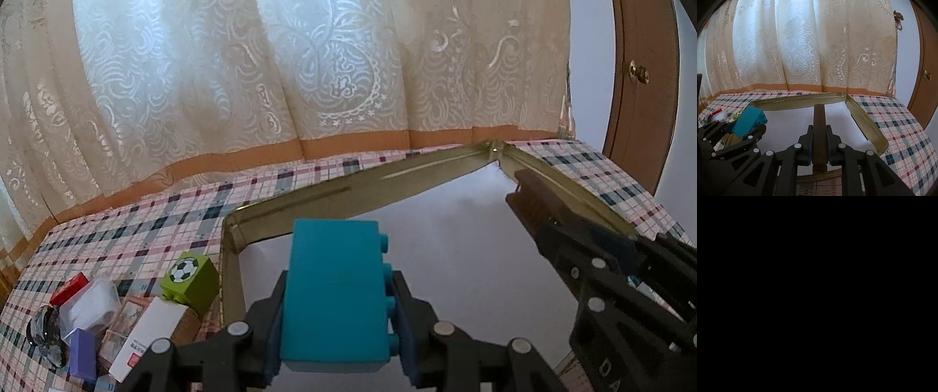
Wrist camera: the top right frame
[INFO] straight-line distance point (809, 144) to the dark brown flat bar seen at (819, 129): 3 centimeters.
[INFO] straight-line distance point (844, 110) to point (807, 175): 20 centimeters.
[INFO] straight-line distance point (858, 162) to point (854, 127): 15 centimeters.
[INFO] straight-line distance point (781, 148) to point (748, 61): 43 centimeters.
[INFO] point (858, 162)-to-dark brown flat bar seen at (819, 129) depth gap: 4 centimeters.
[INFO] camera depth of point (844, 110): 26 centimeters.
